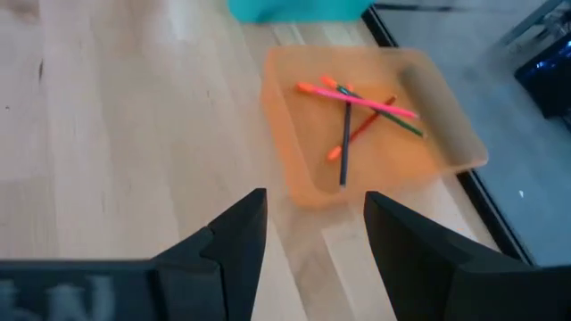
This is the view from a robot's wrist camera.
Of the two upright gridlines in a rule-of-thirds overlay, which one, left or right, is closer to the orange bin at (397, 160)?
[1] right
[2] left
1
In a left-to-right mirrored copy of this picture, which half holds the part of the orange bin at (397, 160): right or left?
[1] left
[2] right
1
